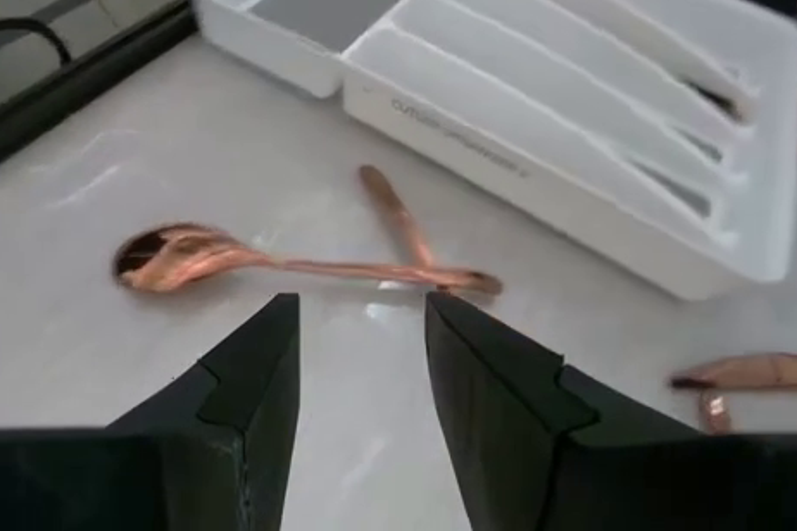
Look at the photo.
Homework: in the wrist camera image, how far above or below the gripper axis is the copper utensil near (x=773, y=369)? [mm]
down: 123 millimeters
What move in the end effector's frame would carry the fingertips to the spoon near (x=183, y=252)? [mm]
left: 78 millimeters, down: 54 millimeters, forward: 166 millimeters
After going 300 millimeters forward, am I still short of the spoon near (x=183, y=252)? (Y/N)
N
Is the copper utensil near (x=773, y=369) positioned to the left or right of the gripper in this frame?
right
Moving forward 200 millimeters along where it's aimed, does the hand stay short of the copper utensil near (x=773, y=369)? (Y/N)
N
